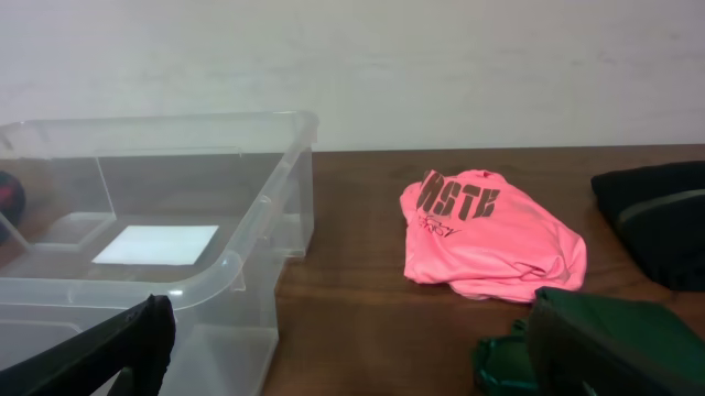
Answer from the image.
Operator: If you kept only the pixel columns with index above width / 2, would the dark garment at (652, 196) still be visible?
Robot: Yes
Operator: If the robot turns its camera a little to the left, does the dark garment at (652, 196) move toward the middle of the view?
Robot: No
